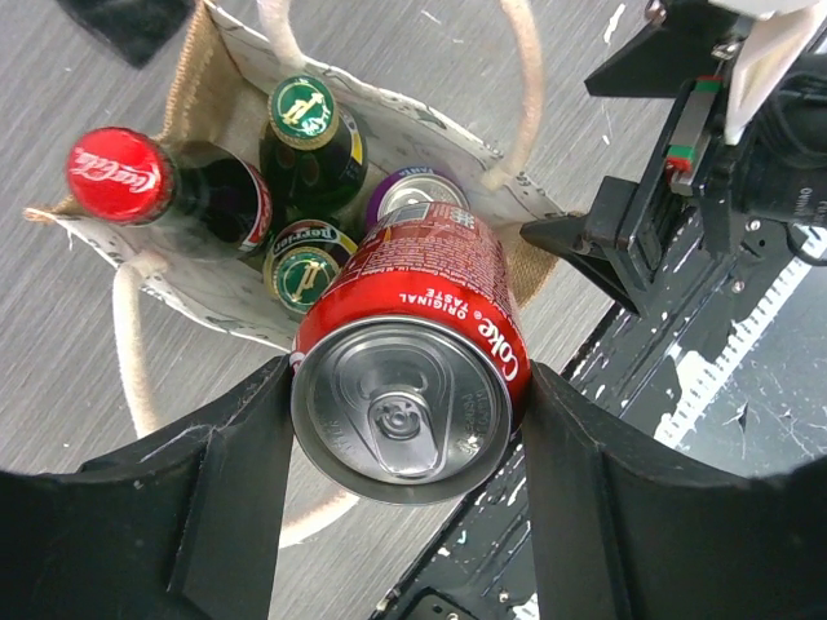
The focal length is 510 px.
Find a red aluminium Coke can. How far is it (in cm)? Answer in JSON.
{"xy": [408, 361], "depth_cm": 11.5}
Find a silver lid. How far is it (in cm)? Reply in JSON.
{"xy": [401, 407], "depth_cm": 11.8}
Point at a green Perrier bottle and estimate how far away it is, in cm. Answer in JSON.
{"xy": [331, 181], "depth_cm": 27.4}
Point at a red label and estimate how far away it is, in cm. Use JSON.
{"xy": [429, 264], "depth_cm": 12.5}
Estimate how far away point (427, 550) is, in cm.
44.2
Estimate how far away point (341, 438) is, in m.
0.127
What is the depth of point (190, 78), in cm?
23.3
